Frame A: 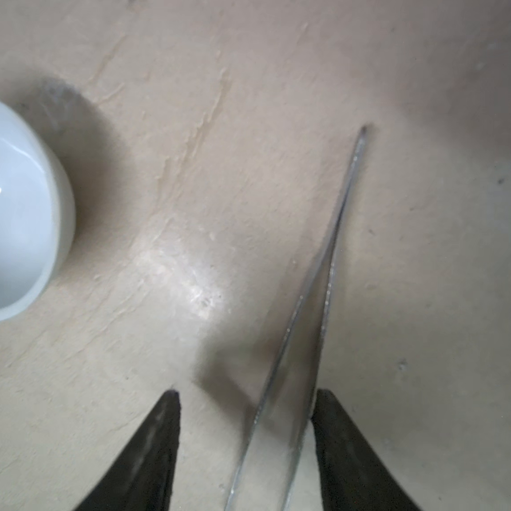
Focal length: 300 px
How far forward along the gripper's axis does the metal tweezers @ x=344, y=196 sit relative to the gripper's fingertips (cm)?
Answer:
2.9 centimetres
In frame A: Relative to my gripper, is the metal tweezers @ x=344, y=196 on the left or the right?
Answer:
right
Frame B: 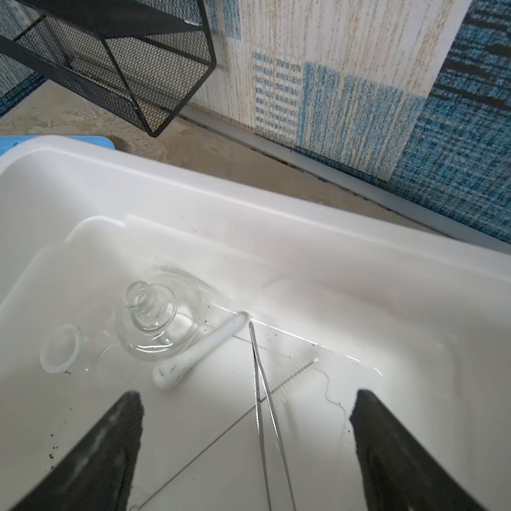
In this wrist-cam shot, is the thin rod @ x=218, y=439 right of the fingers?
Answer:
no
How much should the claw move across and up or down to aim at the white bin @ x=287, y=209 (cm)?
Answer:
2.2 centimetres to the right and 3.0 centimetres up
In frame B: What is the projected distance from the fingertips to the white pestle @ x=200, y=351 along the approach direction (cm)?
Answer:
15.0 centimetres
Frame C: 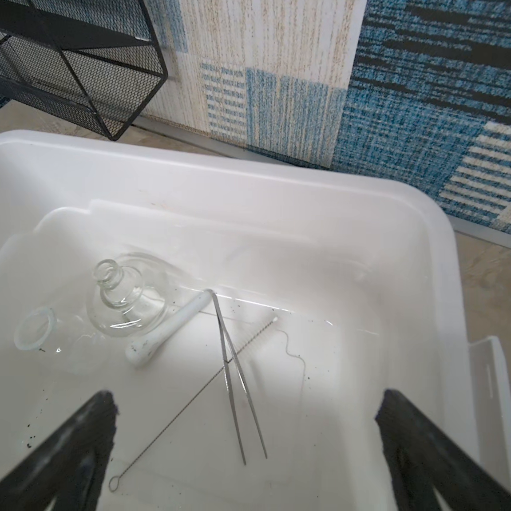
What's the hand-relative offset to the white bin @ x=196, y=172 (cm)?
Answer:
3.2 centimetres to the left, 3.7 centimetres up and 13.3 centimetres forward
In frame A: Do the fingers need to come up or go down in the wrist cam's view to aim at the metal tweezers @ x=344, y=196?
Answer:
up
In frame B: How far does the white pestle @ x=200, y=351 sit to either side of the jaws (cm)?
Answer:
4.3 centimetres to the left
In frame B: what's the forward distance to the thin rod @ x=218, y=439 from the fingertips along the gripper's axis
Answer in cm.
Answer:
9.8 centimetres
